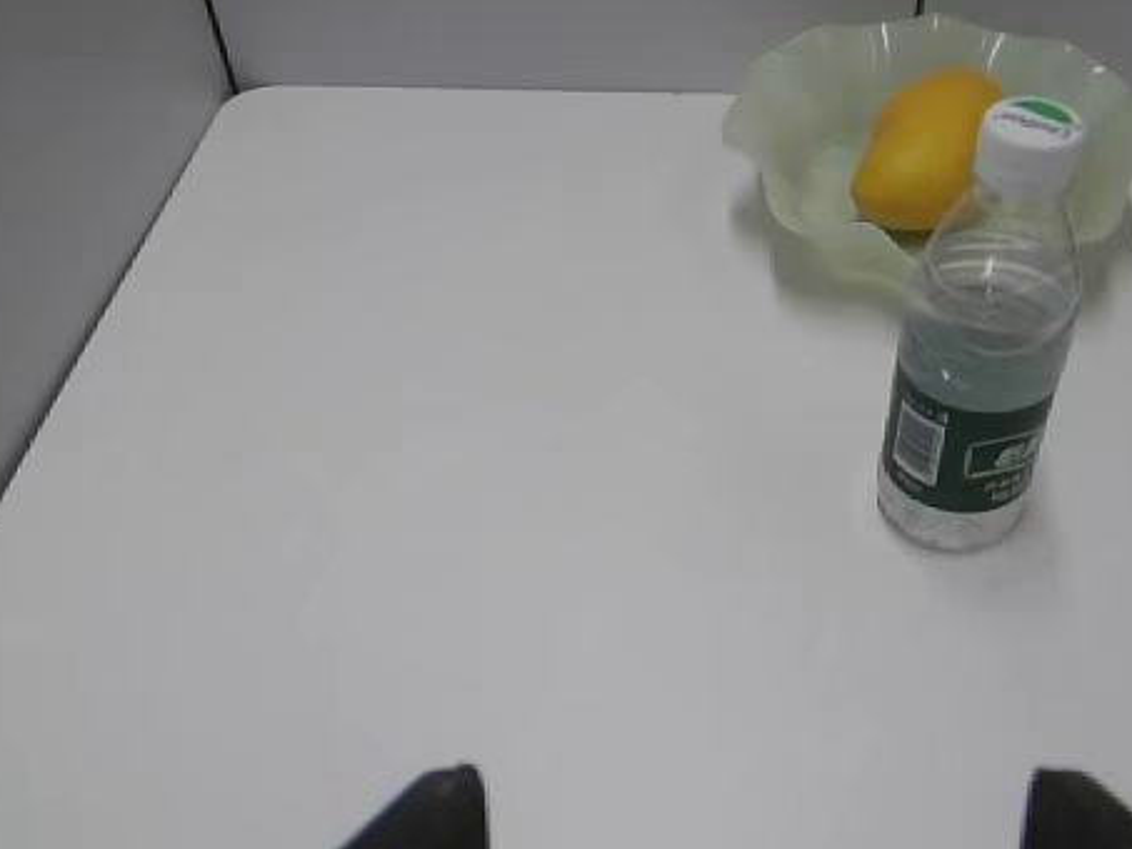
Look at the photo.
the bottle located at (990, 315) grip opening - 5.5 centimeters
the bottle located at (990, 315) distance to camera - 40.2 centimeters
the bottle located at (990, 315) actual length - 16.9 centimeters
